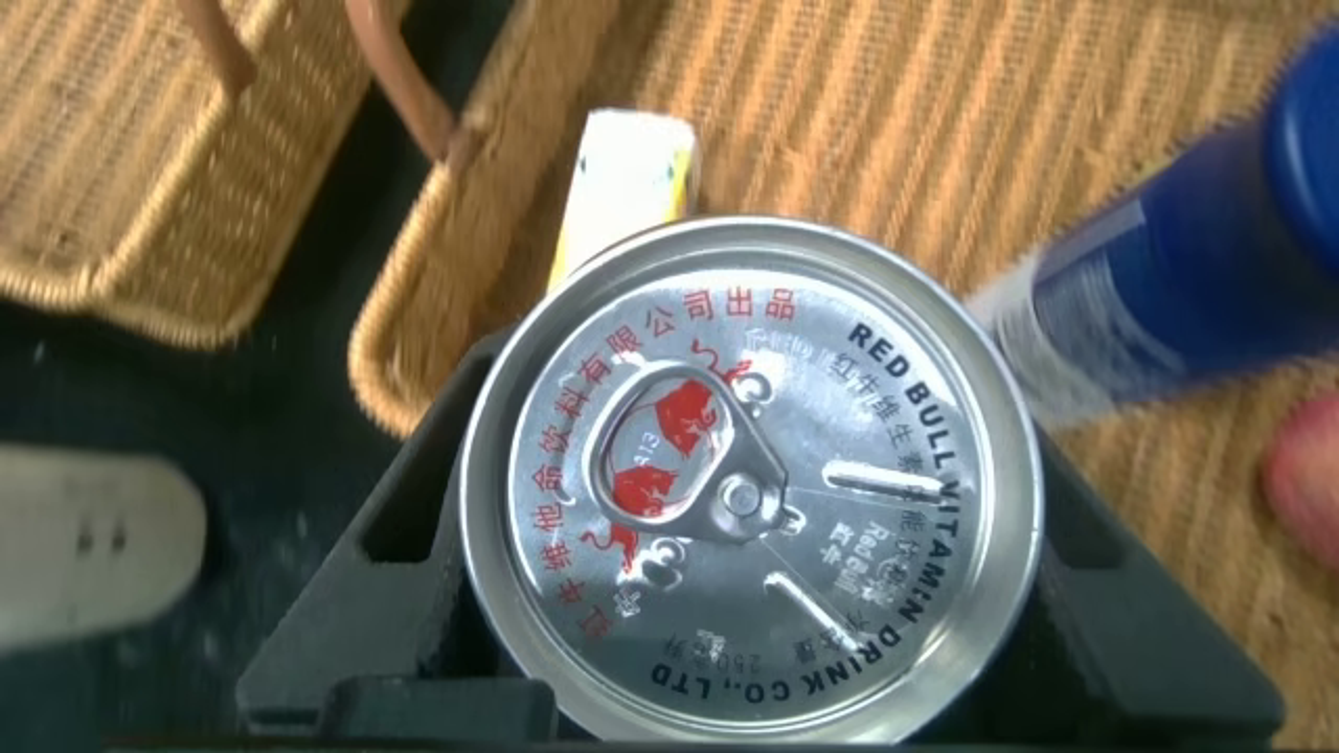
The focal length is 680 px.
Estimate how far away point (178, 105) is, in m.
0.31
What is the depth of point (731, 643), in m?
0.08
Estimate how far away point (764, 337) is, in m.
0.09
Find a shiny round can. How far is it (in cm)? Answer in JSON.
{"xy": [750, 467], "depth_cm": 8.2}
